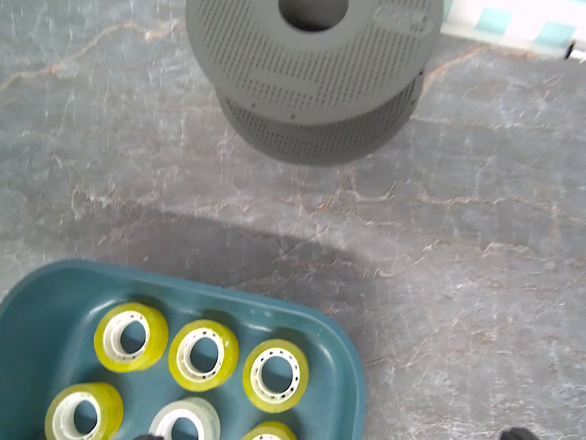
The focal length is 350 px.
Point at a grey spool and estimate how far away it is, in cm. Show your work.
Location: (344, 24)
Opposite edges: (197, 58), (428, 58)
Size in the image = 428 - 197 = 231 px
Actual size ~ 17.2 cm
Distance = focal length * actual size / size in the image = 350 * 17.2 / 231 = 26.1 cm
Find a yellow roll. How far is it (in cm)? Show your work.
Location: (119, 360)
Opposite edges: (127, 303), (135, 370)
Size in the image = sqrt((135 - 127)**2 + (370 - 303)**2) = 67 px
Actual size ~ 4.9 cm
Distance = focal length * actual size / size in the image = 350 * 4.9 / 67 = 25.6 cm
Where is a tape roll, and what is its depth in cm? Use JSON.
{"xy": [66, 439], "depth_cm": 25.9}
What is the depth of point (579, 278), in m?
0.288
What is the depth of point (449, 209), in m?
0.304
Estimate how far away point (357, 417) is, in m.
0.210
